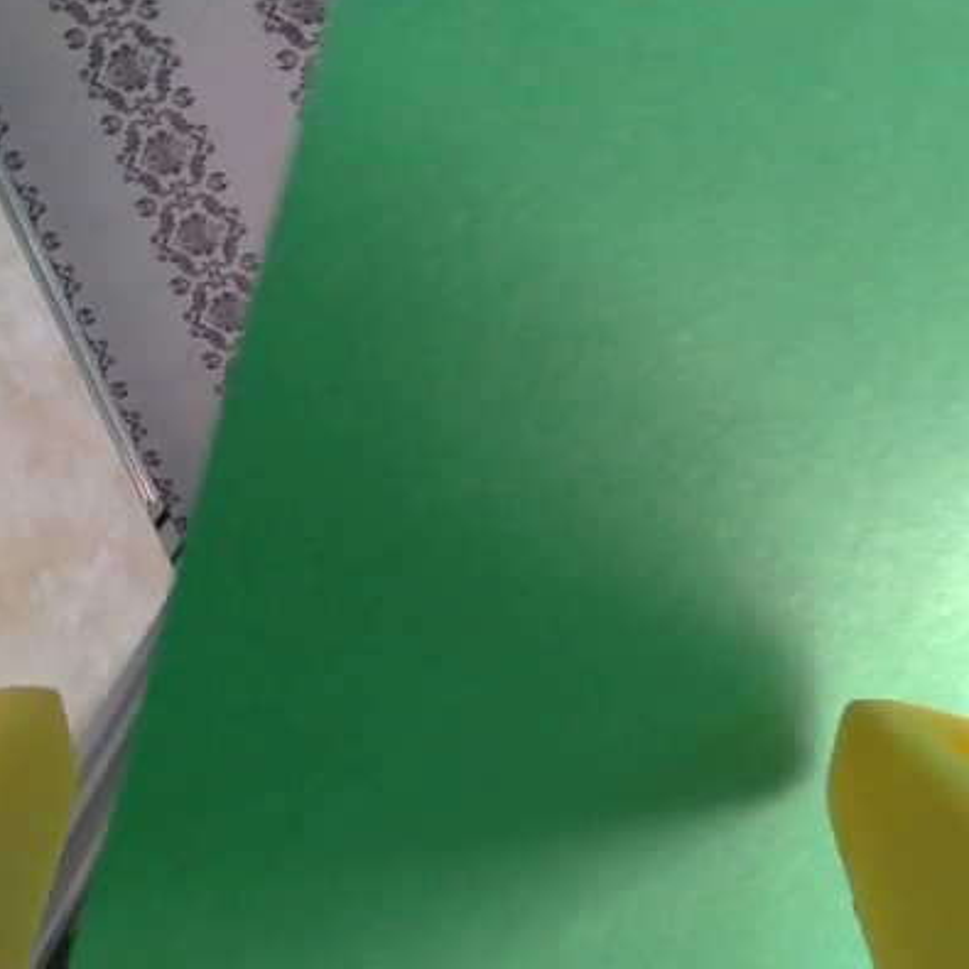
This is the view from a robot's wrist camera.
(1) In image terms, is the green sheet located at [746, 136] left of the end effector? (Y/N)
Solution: N
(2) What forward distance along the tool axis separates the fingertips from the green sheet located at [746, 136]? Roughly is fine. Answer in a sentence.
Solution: Along the tool axis, the green sheet located at [746, 136] sits beyond the tool tip by 2 centimetres.
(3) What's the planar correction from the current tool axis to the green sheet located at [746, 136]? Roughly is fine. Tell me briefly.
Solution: You'd move 3 centimetres to the right and 5 centimetres up.
